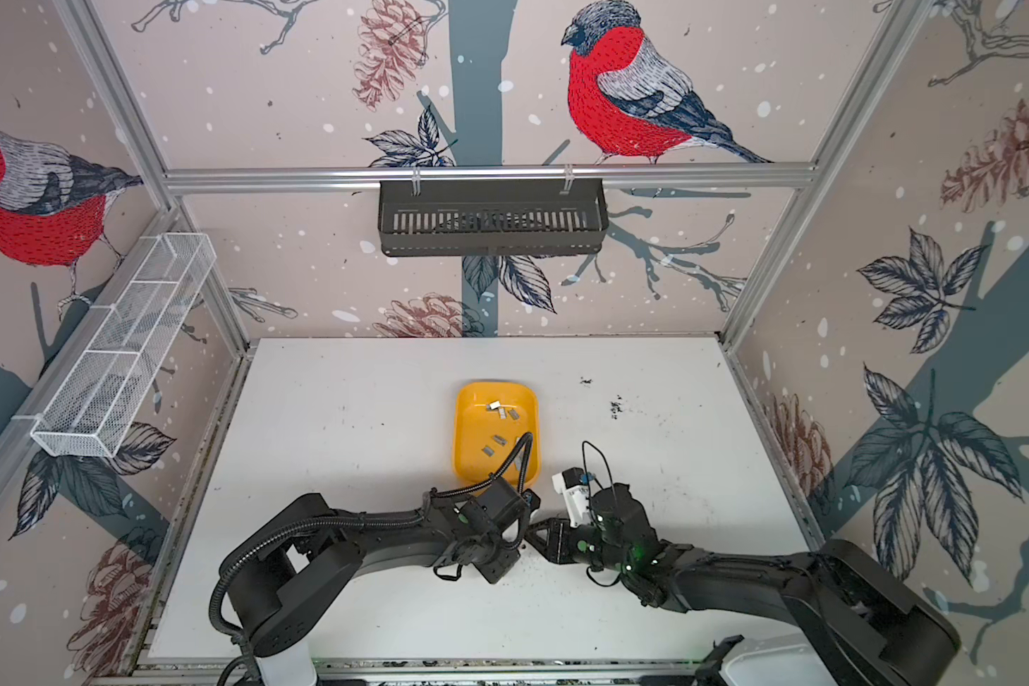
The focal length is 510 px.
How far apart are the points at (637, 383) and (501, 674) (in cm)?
66.7
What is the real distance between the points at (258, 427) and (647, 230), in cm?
91.5
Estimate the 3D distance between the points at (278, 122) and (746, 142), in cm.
83.0
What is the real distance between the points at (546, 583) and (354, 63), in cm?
91.6
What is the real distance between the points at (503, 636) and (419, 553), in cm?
33.0
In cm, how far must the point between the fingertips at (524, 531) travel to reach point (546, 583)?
9.4
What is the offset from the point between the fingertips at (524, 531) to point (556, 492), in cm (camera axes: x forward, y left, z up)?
-4.1, -4.7, 7.6
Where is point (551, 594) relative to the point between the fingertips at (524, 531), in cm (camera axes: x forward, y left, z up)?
-1.0, -4.4, -10.2
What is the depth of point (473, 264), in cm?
113.0
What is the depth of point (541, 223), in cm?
106.9
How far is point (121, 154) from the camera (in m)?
0.883
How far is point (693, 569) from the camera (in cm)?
61.4
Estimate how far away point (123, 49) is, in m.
0.798
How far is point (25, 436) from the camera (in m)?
0.630
